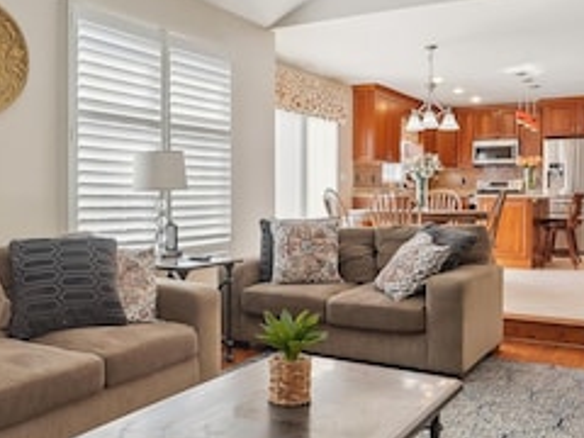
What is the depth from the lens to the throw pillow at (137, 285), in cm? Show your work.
Edge pixels: (137, 248), (137, 322)
True size across the view ≈ 37.2 cm
Size in the image = 322 − 248 = 74 px
Focal length ≈ 670 px
Distance = focal length × true size ÷ size in the image = 670 × 37.2 ÷ 74 = 336.8 cm
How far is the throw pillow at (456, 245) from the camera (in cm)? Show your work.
Edge pixels: (424, 231), (481, 231)
True size across the view ≈ 36.3 cm
Size in the image = 481 − 424 = 57 px
Distance = focal length × true size ÷ size in the image = 670 × 36.3 ÷ 57 = 426.7 cm
